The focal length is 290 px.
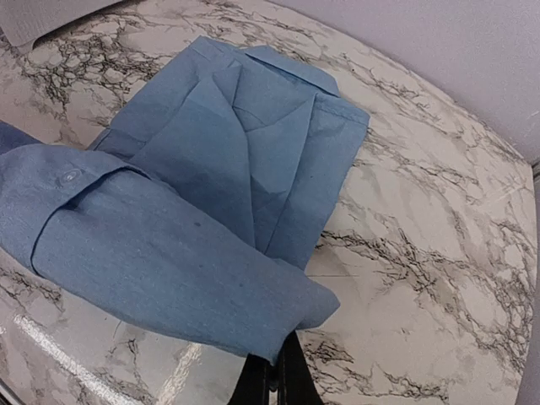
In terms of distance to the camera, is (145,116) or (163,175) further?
(145,116)

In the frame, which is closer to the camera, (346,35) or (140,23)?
(140,23)

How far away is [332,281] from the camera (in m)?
0.27

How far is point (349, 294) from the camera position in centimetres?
26.9

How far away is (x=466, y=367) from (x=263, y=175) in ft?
1.09

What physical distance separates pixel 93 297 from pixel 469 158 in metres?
0.51

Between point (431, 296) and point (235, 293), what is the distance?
27.9 centimetres

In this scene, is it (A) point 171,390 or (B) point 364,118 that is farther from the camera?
(B) point 364,118

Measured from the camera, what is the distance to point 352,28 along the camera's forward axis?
1.513ft

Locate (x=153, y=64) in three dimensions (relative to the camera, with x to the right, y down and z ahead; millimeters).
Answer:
(-154, -191, 360)

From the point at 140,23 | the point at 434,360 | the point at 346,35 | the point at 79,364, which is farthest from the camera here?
the point at 346,35

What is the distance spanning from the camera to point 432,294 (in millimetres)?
281

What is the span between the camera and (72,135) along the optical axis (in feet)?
0.96

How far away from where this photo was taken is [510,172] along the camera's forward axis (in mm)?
403

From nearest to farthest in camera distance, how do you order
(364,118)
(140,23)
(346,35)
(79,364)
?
(79,364) < (364,118) < (140,23) < (346,35)

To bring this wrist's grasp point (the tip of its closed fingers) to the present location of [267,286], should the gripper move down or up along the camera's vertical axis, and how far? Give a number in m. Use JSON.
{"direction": "up", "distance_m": 0.020}

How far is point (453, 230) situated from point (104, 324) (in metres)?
0.41

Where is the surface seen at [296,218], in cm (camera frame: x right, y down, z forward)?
(3.3, 1.8, 28.6)

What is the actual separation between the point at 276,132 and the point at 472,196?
1.009 ft

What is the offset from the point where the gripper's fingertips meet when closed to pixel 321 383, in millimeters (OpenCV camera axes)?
(53, 116, 134)

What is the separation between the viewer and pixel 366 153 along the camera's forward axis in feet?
1.14

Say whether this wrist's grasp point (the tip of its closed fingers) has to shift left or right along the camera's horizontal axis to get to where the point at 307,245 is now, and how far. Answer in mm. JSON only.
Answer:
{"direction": "right", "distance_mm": 42}

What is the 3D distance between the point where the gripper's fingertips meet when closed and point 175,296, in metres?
0.04

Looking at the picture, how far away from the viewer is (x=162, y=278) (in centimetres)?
10.4

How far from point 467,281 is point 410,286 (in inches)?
3.83

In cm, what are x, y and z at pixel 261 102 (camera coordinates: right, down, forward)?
(-0.3, -11.9, 34.1)

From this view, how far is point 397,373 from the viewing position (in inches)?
9.41
